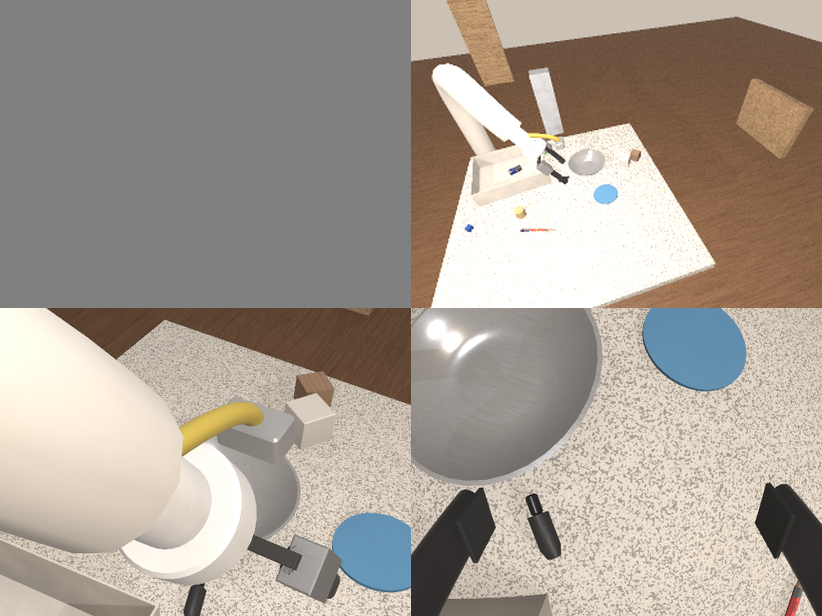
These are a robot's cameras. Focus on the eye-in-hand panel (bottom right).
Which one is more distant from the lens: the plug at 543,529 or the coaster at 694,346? The coaster is further away.
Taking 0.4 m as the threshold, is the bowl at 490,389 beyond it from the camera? No
